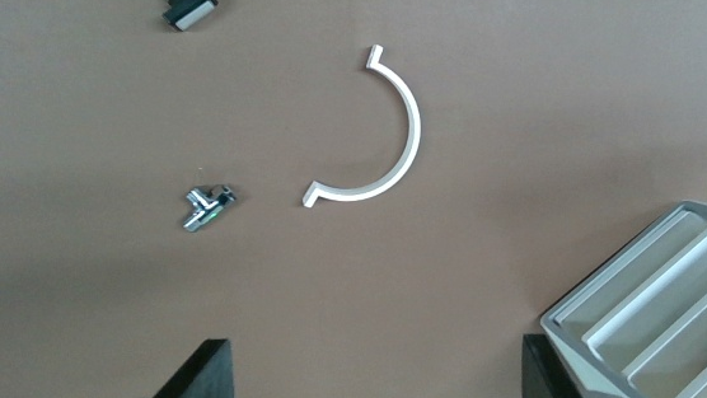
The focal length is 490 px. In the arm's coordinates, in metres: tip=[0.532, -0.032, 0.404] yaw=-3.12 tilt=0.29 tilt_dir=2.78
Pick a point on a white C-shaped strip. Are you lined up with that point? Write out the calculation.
White C-shaped strip: pixel (318, 188)
Where the gripper would land: (304, 151)
Error right in the image ~ 0.013 m
Error up in the image ~ -0.040 m
Image right, in the arm's axes = (cos(yaw), sin(yaw)) = (cos(-3.12), sin(-3.12)) = (-1.000, -0.022)
Image up, in the arm's axes = (-sin(yaw), cos(yaw)) = (0.022, -1.000)
Move = error right * image right + error up * image up = 0.013 * (-1.000, -0.022) + (-0.040) * (0.022, -1.000) = (-0.014, 0.040) m
New position = tip + move = (0.532, -0.032) + (-0.014, 0.040) = (0.518, 0.008) m
Length of the move = sqrt((-0.014)**2 + 0.040**2) = 0.042 m
Lined up (within 0.02 m)? 0.042 >= 0.02, so no
